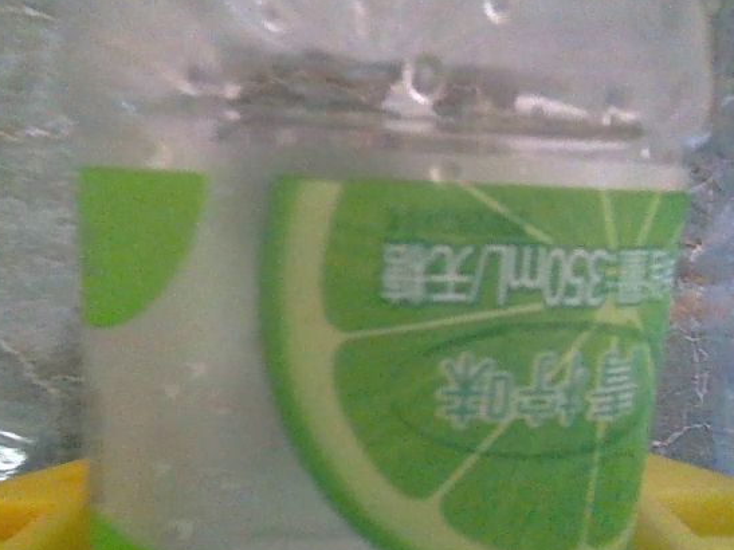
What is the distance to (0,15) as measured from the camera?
0.08 meters

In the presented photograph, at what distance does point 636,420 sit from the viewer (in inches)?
2.26

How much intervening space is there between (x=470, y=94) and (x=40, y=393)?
0.09m

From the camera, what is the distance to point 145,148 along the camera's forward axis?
8.6 centimetres

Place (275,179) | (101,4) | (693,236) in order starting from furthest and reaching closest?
1. (693,236)
2. (101,4)
3. (275,179)

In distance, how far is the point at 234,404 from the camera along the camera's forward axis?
0.05 metres

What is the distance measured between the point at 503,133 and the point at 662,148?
0.03m

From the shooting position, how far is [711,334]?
0.11m

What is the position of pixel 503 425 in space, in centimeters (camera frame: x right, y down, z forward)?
(1.3, 1.5, 5.2)

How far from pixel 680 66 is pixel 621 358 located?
7.1cm

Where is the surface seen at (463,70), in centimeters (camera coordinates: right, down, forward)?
(1.6, -3.5, 9.0)

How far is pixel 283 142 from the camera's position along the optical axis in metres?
0.09

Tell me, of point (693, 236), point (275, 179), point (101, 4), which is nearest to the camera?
point (275, 179)

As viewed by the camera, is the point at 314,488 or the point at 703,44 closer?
the point at 314,488

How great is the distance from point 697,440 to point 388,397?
95mm

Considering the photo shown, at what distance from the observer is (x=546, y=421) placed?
2.08 inches

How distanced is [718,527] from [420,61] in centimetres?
8.0

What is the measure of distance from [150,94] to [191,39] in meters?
0.01

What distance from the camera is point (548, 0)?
0.301ft

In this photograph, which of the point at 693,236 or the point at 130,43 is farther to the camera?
the point at 693,236

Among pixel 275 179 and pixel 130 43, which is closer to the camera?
pixel 275 179

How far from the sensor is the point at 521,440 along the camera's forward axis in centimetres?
5.2

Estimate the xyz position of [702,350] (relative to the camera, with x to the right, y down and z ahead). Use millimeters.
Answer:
(68, 15, 110)
